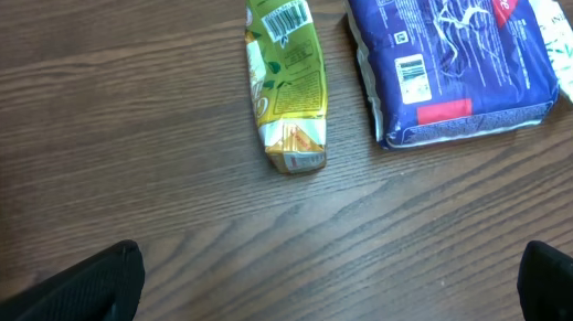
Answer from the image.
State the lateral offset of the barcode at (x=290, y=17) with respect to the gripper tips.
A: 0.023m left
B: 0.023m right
A: 0.023m left
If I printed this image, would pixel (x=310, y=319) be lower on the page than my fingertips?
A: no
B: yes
B: yes
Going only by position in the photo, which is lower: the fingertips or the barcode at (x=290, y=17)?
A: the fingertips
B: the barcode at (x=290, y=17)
A: the fingertips
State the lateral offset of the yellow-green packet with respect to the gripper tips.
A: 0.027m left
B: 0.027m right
A: 0.027m left
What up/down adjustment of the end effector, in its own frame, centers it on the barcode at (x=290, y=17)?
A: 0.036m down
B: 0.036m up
B: 0.036m up
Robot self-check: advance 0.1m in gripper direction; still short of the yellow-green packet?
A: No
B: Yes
B: Yes
